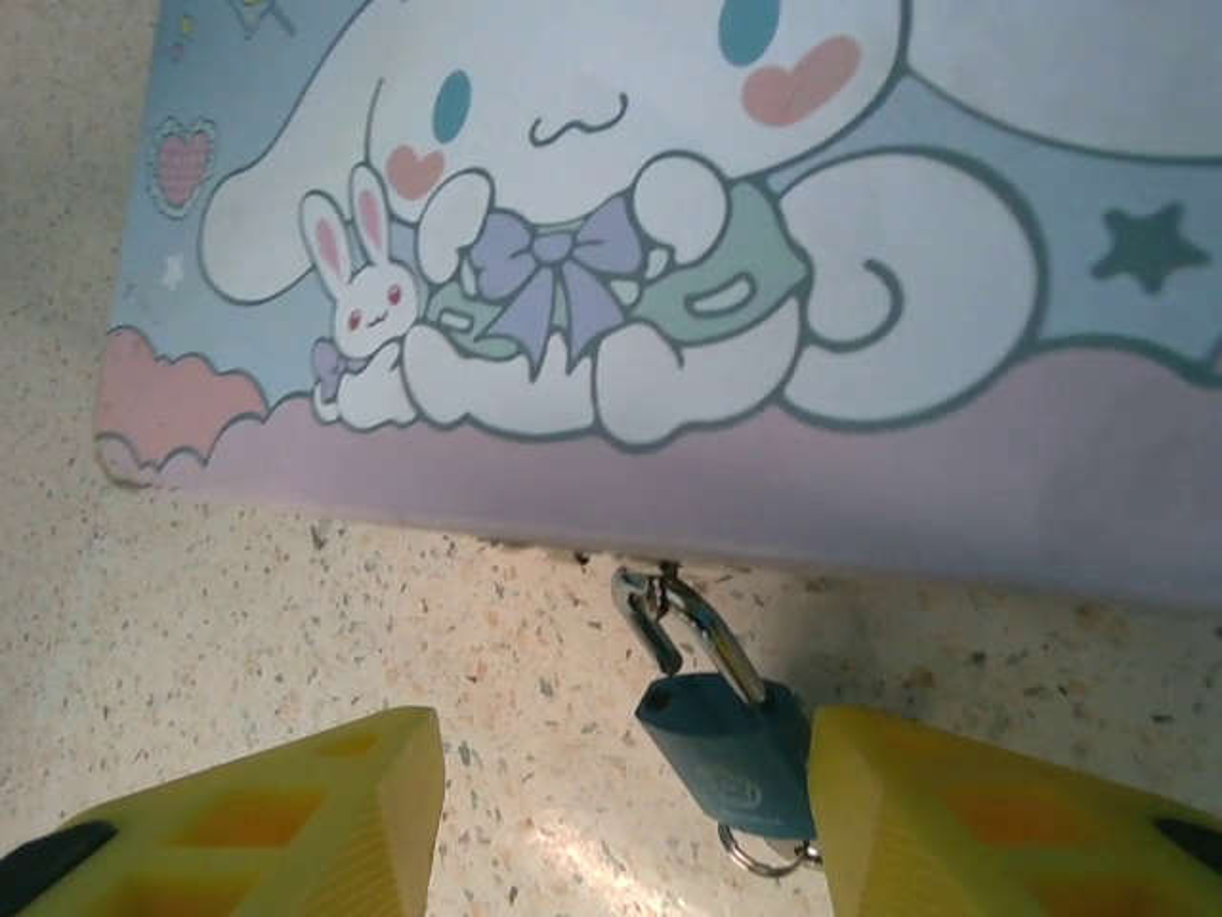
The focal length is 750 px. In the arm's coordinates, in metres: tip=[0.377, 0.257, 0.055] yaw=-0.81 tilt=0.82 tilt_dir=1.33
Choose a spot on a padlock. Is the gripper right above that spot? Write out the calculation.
Padlock: at (726, 749)
Where the gripper would land: (677, 728)
Gap right in the picture ~ 0.007 m
Gap up in the picture ~ -0.003 m
Picture right, in the arm's axes = (cos(yaw), sin(yaw)) = (cos(-0.81), sin(-0.81)) = (0.689, -0.724)
Picture up, in the arm's axes = (-sin(yaw), cos(yaw)) = (0.724, 0.689)
Move = gap right * picture right + gap up * picture up = 0.007 * (0.689, -0.724) + (-0.003) * (0.724, 0.689) = (0.003, -0.007) m
Goal = tip + move = (0.377, 0.257) + (0.003, -0.007) = (0.380, 0.250) m
Length of the move = sqrt(0.003**2 + (-0.007)**2) = 0.008 m
Lined up (within 0.02 m)? 0.008 < 0.02, so yes
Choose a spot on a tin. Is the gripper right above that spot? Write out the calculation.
Tin: at (631, 287)
Where the gripper would land: (677, 728)
Gap right in the picture ~ 0.020 m, after correcting for the viewing angle (in raw pixels, the point is left of the landing spot)
Gap up in the picture ~ 0.043 m
Picture right, in the arm's axes = (cos(yaw), sin(yaw)) = (cos(-0.81), sin(-0.81)) = (0.689, -0.724)
Picture up, in the arm's axes = (-sin(yaw), cos(yaw)) = (0.724, 0.689)
Move = gap right * picture right + gap up * picture up = 0.020 * (0.689, -0.724) + 0.043 * (0.724, 0.689) = (0.045, 0.015) m
Goal = tip + move = (0.377, 0.257) + (0.045, 0.015) = (0.422, 0.272) m
Length of the move = sqrt(0.045**2 + 0.015**2) = 0.047 m
Lined up (within 0.02 m)? 0.047 >= 0.02, so no
